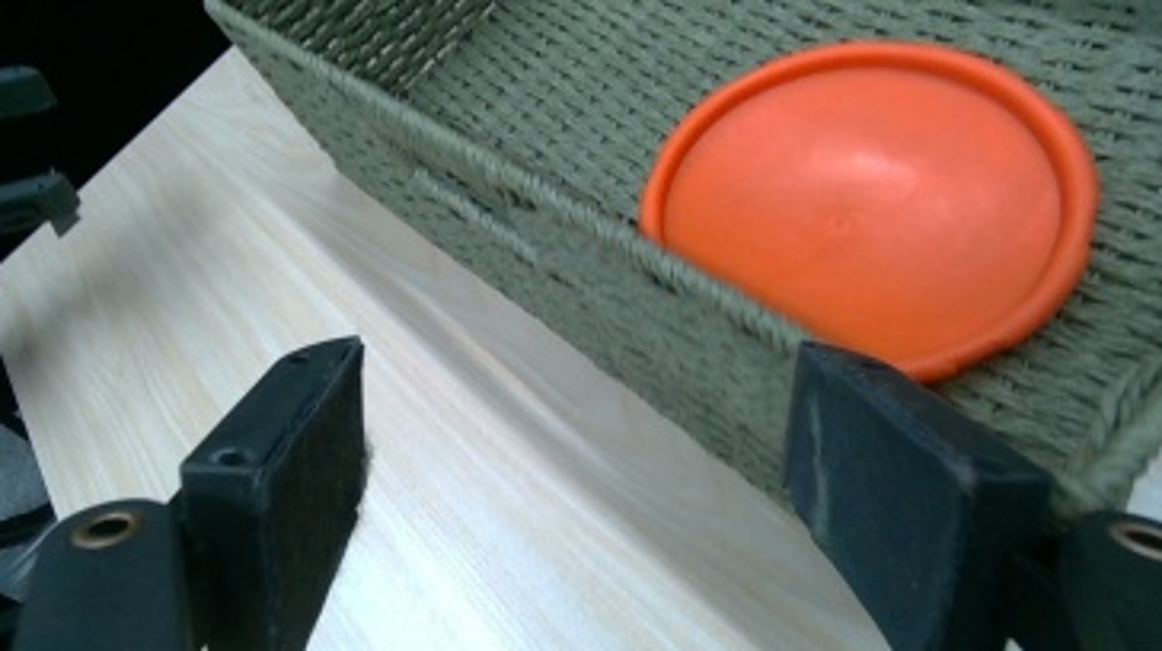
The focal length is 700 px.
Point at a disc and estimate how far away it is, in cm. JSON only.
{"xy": [866, 202], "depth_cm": 26.3}
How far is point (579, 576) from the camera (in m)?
0.251
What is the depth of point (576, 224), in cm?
17.7
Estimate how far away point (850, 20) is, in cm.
32.0
